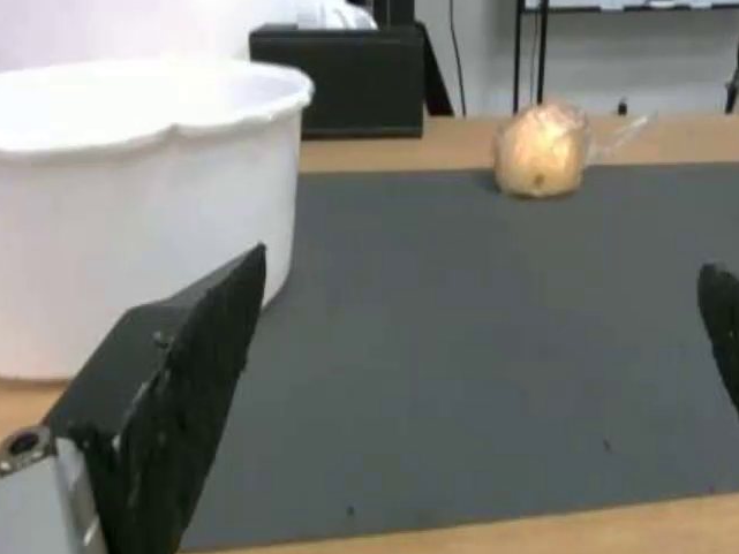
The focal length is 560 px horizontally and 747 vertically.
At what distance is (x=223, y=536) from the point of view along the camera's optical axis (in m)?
0.21

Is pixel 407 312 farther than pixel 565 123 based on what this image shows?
No

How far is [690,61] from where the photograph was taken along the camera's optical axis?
116.21 inches

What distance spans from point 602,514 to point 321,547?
0.10 metres

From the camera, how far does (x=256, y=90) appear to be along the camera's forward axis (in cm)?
40.7

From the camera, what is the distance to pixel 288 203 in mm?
332

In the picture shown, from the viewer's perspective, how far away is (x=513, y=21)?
2.89m

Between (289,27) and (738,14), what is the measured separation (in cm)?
315.6

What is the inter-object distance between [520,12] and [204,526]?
2.78 metres

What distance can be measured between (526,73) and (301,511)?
2993 mm

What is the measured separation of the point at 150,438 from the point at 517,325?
253mm

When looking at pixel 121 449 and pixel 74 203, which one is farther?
pixel 74 203

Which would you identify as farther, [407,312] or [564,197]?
[564,197]

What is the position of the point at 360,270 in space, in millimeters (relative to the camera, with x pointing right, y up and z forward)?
(-5, 4, 379)

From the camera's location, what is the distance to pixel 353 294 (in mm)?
351

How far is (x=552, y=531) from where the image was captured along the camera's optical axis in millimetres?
198

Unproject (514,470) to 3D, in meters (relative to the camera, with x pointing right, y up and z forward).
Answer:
(0.060, -0.059, 0.224)

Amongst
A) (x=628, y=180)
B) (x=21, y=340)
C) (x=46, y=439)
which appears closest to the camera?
(x=46, y=439)

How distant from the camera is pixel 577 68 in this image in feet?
9.72

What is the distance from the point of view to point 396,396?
0.27 m

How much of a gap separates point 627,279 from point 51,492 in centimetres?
34.8

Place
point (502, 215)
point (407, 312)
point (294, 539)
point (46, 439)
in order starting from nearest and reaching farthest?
point (46, 439), point (294, 539), point (407, 312), point (502, 215)

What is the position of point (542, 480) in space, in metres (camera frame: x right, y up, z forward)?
(0.070, -0.061, 0.218)
